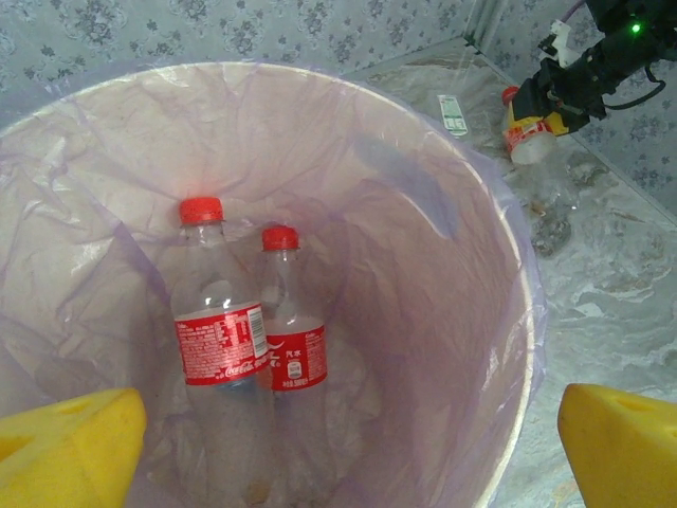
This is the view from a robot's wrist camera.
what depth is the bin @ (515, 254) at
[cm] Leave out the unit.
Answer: 18.6
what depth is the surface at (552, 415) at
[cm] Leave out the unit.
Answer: 44.8
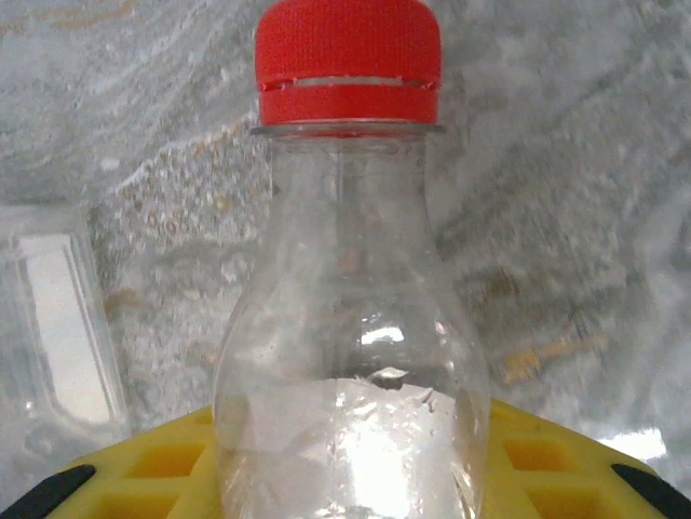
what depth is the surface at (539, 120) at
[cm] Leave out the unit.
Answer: 9.2
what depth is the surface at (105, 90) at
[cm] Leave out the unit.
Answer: 12.7
